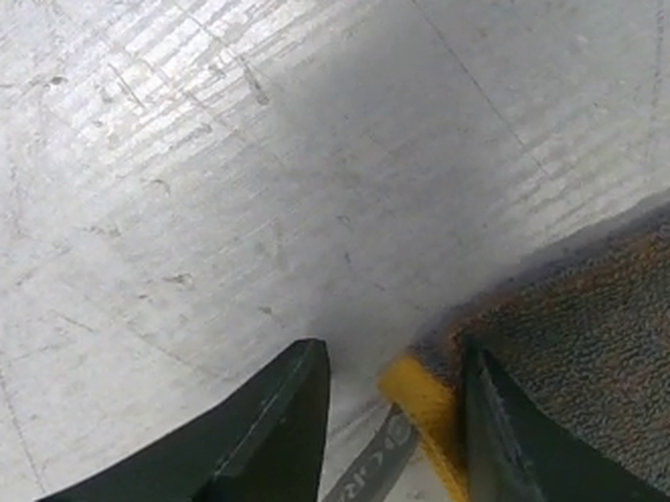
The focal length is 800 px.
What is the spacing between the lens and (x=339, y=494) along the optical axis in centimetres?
16.0

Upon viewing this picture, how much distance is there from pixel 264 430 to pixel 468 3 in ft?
0.248

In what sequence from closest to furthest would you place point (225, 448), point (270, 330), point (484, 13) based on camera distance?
point (225, 448) < point (484, 13) < point (270, 330)

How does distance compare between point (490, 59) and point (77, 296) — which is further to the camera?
point (77, 296)

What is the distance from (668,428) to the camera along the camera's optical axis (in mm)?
150

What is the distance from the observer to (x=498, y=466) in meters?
0.086

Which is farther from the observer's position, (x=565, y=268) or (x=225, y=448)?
(x=565, y=268)

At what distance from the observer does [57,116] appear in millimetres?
141

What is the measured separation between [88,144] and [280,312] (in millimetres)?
45

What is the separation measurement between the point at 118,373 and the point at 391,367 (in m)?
0.053

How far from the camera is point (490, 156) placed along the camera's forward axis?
138 millimetres

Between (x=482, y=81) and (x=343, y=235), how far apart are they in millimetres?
37

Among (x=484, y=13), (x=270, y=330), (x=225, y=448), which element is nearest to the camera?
(x=225, y=448)

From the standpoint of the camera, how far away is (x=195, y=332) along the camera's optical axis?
0.154m

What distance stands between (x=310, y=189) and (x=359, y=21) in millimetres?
30

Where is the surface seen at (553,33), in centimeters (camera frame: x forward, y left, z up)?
(13.0, -3.6, 3.6)

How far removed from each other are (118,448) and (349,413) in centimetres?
4.7

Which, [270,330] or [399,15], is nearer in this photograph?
[399,15]

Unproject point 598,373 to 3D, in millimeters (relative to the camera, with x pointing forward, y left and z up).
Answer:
(147, -50, -23)

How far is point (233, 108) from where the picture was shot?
138 millimetres

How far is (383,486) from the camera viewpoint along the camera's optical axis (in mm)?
159

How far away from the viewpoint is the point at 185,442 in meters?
0.097

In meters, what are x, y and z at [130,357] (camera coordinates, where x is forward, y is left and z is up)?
(0.156, 0.039, -0.020)
